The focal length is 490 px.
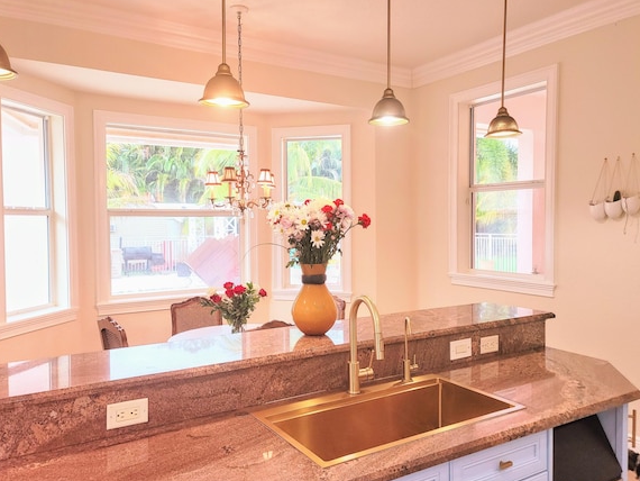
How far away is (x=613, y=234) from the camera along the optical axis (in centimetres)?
320

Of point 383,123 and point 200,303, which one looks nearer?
point 383,123

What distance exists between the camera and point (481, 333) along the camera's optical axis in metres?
2.18

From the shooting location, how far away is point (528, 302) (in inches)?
148

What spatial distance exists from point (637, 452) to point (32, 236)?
4.42m

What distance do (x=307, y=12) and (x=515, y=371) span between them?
2647 mm

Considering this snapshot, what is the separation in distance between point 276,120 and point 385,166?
114 centimetres

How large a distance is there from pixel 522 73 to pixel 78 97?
138 inches

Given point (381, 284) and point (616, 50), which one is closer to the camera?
point (616, 50)

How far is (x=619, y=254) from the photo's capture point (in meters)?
3.18

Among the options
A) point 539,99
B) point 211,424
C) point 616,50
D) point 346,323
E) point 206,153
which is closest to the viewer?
point 211,424

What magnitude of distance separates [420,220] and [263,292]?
2.17 m

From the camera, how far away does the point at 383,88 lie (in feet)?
15.1

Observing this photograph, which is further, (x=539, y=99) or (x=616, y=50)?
(x=539, y=99)

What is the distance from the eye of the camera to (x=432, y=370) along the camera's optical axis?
2.03 meters

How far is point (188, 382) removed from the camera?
153 cm

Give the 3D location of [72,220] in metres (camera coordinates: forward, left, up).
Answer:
(3.92, 1.95, 0.15)

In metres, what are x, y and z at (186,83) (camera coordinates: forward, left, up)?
(3.75, 1.00, 1.18)

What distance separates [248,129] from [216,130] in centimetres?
32

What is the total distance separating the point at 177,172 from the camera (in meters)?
4.55

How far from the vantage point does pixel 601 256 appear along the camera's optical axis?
129 inches

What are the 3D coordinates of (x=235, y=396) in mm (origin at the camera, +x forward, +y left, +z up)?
(1609, 275, -505)

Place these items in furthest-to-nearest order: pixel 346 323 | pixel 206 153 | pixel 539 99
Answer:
pixel 206 153
pixel 539 99
pixel 346 323
